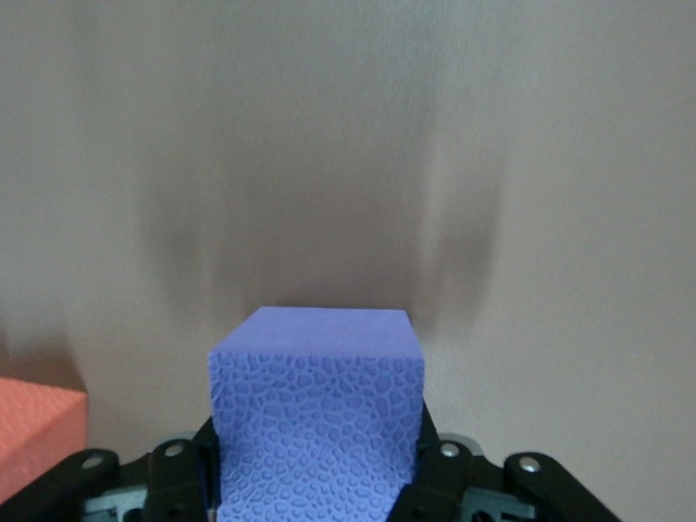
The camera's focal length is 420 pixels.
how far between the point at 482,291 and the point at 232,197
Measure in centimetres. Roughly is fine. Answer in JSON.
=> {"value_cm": 11}
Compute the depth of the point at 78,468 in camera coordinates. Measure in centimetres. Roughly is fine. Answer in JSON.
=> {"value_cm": 10}
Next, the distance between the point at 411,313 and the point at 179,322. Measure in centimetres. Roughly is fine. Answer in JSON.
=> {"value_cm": 10}
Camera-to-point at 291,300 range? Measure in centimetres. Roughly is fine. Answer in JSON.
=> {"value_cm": 18}
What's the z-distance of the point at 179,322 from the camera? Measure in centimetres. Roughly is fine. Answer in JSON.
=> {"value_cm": 18}
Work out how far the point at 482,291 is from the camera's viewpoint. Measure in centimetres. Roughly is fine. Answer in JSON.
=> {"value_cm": 17}
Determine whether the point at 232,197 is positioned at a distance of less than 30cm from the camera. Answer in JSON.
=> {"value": true}
